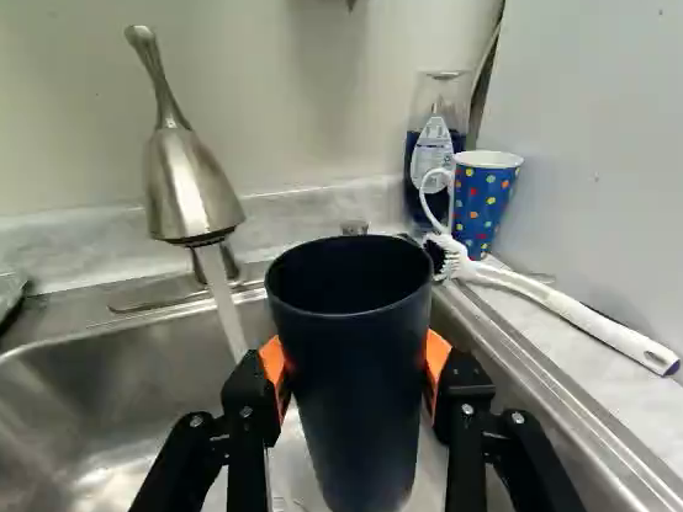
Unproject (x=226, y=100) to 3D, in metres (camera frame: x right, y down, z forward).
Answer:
(-0.152, -0.205, 0.416)

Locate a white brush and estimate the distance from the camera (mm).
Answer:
[565,308], 321 mm

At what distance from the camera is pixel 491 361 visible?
0.295 m

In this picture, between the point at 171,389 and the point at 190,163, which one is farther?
the point at 171,389

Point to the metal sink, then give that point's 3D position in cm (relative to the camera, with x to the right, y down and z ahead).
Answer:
[84, 430], at (-32.8, 22.3, 36.4)

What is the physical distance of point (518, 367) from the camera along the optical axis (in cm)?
27.7

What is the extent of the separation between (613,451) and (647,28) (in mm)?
362

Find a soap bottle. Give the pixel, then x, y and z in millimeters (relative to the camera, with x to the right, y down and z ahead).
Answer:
[435,142], at (139, -166, 442)

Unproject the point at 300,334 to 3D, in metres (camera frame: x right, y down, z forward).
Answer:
(-0.015, 0.029, 0.107)

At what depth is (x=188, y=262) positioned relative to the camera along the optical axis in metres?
0.469

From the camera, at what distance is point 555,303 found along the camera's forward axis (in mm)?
330

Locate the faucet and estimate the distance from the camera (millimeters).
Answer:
(189, 190), 164 millimeters

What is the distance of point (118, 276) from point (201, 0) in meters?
0.374

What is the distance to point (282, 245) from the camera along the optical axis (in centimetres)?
50.3

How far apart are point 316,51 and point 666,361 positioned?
530 millimetres

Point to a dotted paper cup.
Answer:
[485, 203]

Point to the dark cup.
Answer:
(349, 406)

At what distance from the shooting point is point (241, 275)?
1.363 feet

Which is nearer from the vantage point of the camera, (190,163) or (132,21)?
(190,163)

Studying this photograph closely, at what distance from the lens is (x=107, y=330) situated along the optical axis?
350mm

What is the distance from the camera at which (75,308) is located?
38.2 cm

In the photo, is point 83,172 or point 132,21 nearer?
point 132,21

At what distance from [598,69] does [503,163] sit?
0.129 meters
